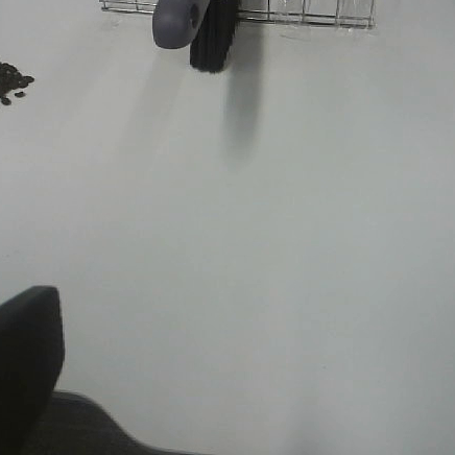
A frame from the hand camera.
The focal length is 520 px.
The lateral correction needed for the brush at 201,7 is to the left.
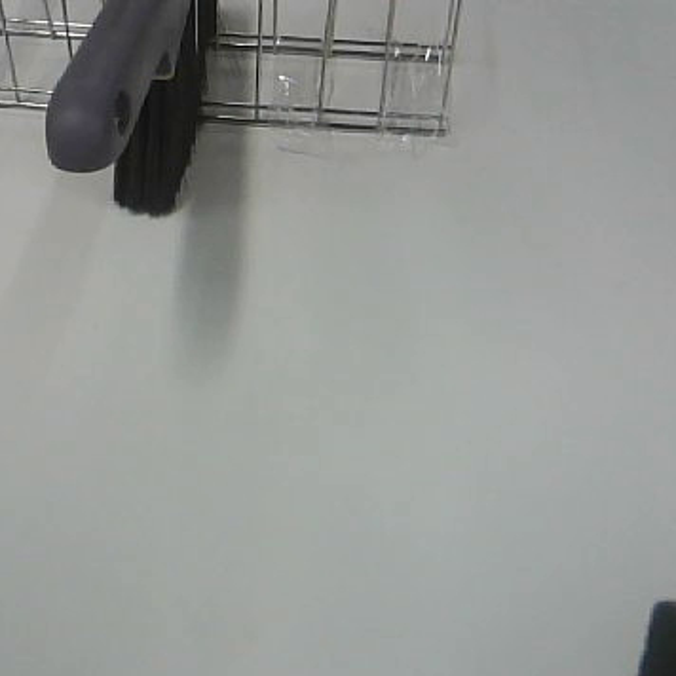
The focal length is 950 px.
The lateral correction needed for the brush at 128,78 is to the left.
